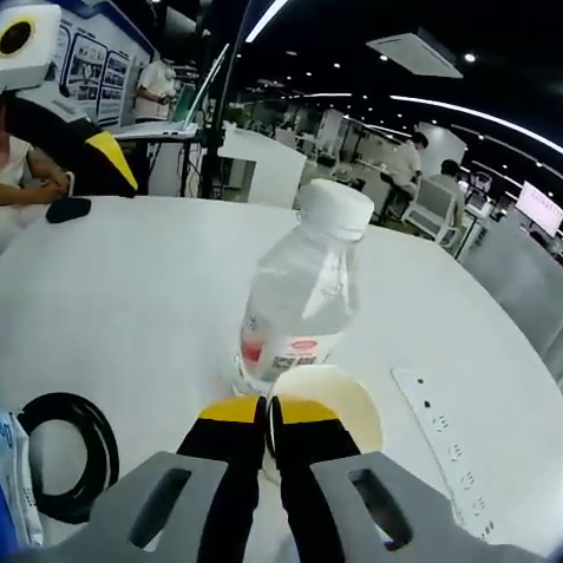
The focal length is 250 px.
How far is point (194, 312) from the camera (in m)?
0.276
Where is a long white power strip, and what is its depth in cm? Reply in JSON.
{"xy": [426, 403], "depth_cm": 22.6}
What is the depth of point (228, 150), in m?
1.816
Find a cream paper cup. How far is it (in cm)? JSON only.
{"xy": [325, 385], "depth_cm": 13.7}
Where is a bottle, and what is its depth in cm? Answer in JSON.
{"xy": [303, 294], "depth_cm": 12.5}
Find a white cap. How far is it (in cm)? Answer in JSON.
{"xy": [332, 205], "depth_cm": 10.6}
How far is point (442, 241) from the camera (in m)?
1.799
